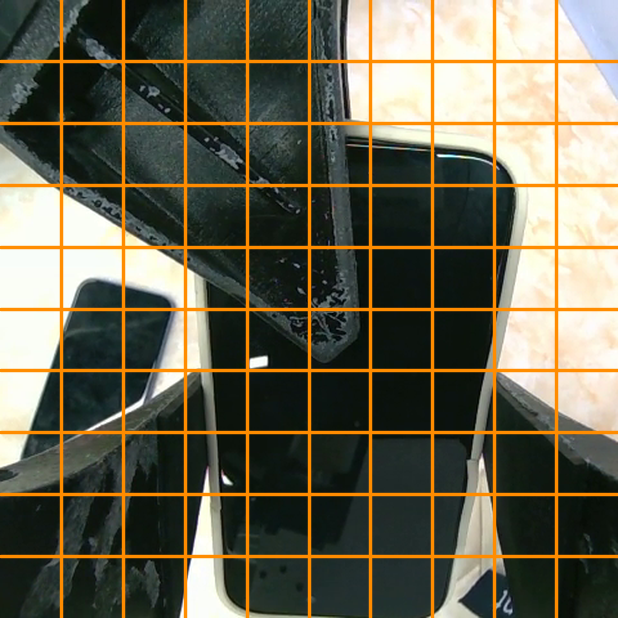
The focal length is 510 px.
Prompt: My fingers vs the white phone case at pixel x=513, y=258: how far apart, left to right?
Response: right: 3.8 centimetres

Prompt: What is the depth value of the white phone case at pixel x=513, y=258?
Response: ~11.7 centimetres

